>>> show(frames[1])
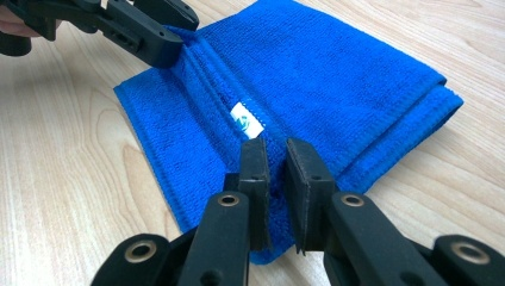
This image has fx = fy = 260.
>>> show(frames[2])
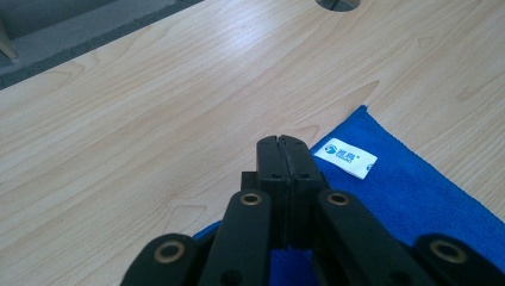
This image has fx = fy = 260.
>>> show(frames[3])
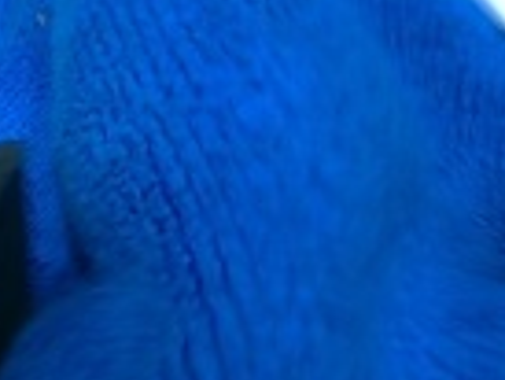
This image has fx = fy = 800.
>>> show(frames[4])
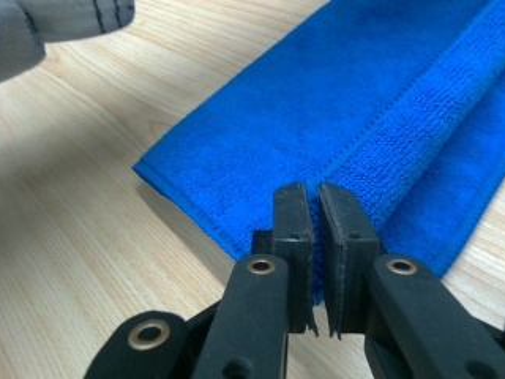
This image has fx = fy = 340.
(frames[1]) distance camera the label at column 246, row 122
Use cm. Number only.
10.6
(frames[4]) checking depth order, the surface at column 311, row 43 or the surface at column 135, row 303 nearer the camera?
surface at column 135, row 303
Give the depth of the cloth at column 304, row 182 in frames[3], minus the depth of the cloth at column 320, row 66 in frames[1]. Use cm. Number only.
-8.1
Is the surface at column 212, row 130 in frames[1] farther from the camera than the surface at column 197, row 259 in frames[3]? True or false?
True
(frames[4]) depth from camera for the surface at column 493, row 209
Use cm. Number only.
12.4
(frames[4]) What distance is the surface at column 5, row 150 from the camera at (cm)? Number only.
23.8
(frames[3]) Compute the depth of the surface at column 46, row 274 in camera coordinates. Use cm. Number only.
9.2
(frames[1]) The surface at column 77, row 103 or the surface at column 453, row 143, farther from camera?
surface at column 77, row 103
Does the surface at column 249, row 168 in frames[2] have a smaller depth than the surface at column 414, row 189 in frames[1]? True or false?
False
